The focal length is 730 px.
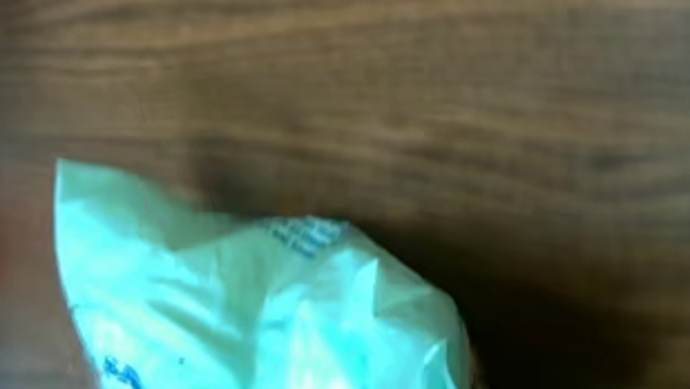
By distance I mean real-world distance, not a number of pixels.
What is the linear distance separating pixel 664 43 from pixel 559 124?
0.019m

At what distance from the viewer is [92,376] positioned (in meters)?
0.266

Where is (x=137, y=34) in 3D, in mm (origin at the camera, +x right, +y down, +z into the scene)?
(-52, -41, 189)

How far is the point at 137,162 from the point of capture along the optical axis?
204 millimetres

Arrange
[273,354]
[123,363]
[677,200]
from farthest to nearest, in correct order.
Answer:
[123,363] → [273,354] → [677,200]

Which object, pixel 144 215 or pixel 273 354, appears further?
pixel 144 215

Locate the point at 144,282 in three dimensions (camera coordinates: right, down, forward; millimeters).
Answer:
(-35, 16, 132)

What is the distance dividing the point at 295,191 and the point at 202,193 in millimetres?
39

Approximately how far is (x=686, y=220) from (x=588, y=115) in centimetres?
1.9

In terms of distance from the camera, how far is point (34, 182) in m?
0.269

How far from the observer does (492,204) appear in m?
0.112

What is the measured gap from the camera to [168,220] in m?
0.138

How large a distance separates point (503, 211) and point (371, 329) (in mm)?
32

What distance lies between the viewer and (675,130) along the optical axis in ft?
0.285

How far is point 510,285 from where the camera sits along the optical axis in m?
0.112

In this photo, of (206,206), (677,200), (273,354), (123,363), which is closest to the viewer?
(677,200)

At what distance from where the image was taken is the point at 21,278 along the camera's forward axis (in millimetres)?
305

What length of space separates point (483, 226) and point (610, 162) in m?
0.026

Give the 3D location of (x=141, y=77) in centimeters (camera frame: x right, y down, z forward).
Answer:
(-5.1, -3.0, 19.1)

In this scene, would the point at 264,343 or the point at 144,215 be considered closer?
the point at 264,343

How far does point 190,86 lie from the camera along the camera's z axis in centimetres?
17.4

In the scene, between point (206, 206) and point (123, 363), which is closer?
point (123, 363)
